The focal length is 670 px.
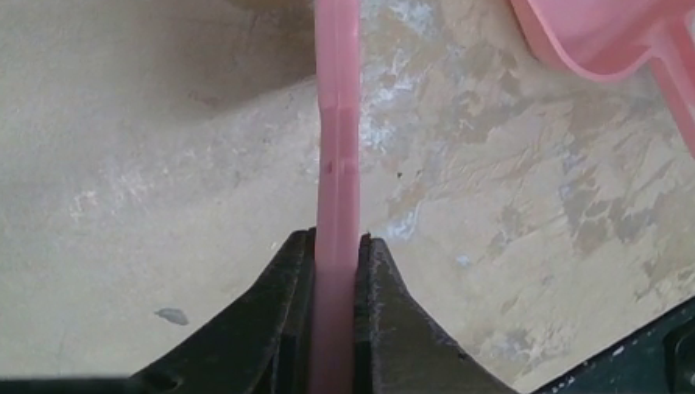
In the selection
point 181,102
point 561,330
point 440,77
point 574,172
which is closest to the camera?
point 181,102

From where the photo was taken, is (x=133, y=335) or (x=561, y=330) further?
(x=561, y=330)

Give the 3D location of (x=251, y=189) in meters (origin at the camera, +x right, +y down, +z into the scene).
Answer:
(-0.040, -0.004, 0.285)

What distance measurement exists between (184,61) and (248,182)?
57mm

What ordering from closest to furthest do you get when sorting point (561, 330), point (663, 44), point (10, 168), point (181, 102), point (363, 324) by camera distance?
point (363, 324), point (10, 168), point (181, 102), point (663, 44), point (561, 330)

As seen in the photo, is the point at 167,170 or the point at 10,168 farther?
the point at 167,170

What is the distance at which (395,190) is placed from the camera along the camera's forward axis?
0.320m

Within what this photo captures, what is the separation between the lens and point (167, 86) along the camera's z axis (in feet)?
0.837

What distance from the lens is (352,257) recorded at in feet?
0.410

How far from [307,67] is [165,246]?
0.093 m

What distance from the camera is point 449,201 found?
13.31 inches

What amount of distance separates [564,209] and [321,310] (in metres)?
0.298

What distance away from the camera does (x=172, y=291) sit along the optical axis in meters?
0.281

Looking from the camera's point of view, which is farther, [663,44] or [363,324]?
[663,44]

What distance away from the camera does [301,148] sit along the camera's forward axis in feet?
0.950

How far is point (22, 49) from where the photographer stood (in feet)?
0.748

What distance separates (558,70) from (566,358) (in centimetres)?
18.4

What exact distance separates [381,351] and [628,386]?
0.428m

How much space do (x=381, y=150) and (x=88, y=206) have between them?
12.7 centimetres

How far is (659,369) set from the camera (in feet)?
1.538

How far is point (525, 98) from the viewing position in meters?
0.343

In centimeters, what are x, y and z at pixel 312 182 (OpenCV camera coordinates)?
(-1.5, -0.7, 29.8)

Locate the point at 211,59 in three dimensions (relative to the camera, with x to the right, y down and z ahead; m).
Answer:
(-0.053, -0.054, 0.260)
